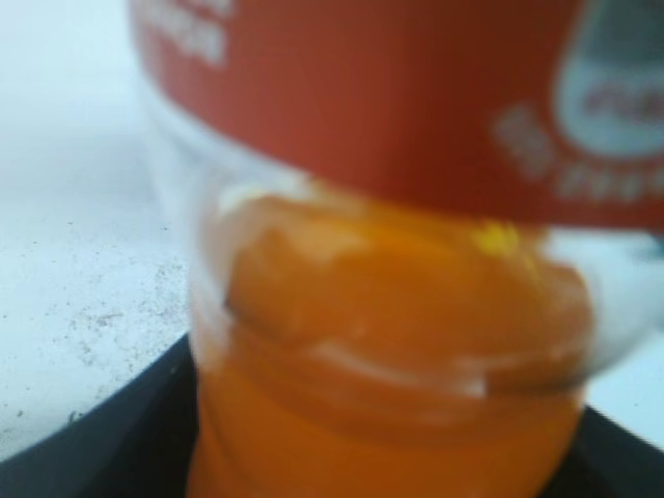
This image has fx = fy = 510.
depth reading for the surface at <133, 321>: 0.14 meters
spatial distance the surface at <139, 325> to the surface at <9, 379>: 0.03 meters
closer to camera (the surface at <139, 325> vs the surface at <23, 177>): The surface at <139, 325>
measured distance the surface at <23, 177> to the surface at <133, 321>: 0.08 meters
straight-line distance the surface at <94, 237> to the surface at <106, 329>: 0.04 meters
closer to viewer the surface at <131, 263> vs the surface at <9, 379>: The surface at <9, 379>
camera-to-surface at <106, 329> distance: 0.14 meters
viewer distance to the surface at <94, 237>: 0.16 meters
